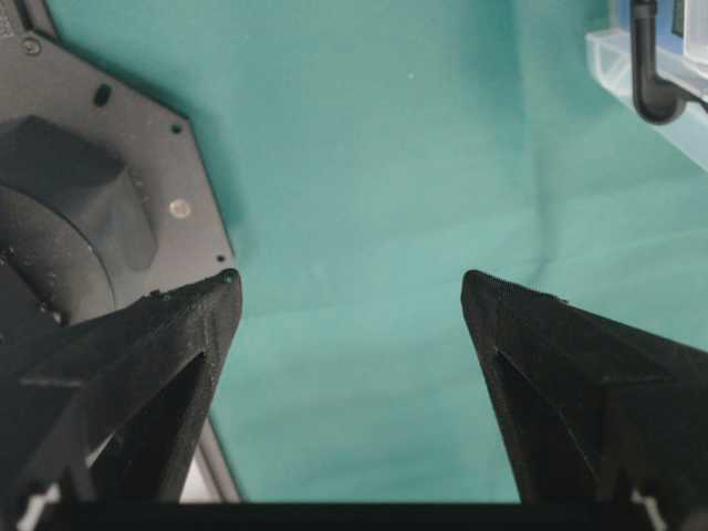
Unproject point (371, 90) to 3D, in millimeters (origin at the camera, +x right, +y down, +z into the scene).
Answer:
(16, -94, 386)

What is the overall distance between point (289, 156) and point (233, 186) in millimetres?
38

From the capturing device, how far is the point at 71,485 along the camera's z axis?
0.291 ft

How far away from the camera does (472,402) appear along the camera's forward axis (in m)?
0.502

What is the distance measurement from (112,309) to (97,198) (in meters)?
0.062

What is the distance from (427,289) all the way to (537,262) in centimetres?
7.1

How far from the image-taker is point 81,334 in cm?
11.3

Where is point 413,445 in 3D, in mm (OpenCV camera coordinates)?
(53, 136, 521)

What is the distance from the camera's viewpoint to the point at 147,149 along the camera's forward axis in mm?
383

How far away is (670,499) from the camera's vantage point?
0.279 feet

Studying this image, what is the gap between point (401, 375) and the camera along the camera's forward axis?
488mm

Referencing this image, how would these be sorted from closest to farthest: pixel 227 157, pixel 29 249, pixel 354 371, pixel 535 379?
pixel 535 379 → pixel 29 249 → pixel 227 157 → pixel 354 371

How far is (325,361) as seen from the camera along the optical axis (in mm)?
480

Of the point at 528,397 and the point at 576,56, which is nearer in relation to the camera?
the point at 528,397

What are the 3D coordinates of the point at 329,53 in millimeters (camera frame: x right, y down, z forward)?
(-7, -110, 375)

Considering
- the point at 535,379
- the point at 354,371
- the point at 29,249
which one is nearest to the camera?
the point at 535,379

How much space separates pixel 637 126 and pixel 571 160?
41mm

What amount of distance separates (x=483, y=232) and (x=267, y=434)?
0.215 metres

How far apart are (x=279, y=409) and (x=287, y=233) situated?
0.142 meters

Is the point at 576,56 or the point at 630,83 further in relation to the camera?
the point at 576,56

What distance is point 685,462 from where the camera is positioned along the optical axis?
0.287ft

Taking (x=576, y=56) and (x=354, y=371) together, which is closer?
(x=576, y=56)

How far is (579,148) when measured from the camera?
1.342 feet
